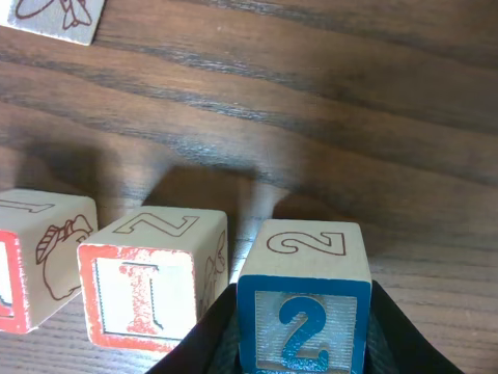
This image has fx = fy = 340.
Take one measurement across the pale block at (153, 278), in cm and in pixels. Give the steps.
Actual span ≈ 4.1 cm
Edge pixels: (153, 207), (153, 350)
Apparent span = 350 − 207 = 143 px
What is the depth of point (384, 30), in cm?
9.2
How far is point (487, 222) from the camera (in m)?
0.103
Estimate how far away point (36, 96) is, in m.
0.103
